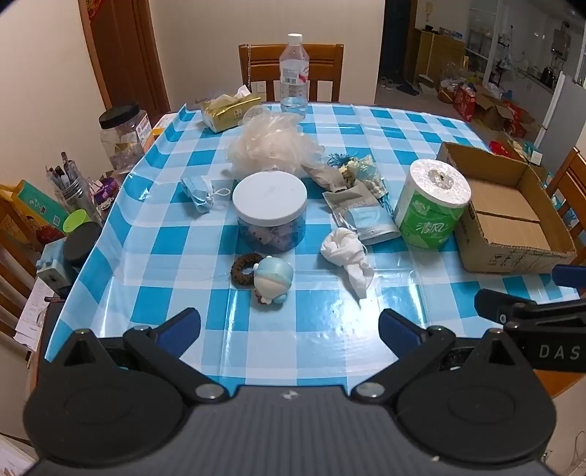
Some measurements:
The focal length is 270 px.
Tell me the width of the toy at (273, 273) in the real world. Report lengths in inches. 1.8
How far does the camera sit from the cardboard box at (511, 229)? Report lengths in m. 0.391
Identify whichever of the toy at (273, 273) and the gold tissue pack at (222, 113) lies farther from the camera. gold tissue pack
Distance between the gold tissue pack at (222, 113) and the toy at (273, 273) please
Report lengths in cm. 45.9
